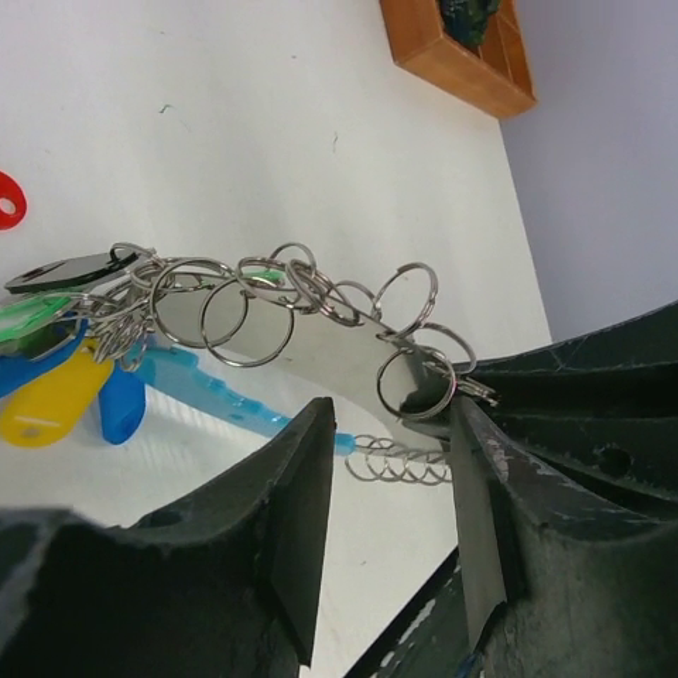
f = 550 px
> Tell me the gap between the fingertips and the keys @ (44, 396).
115mm
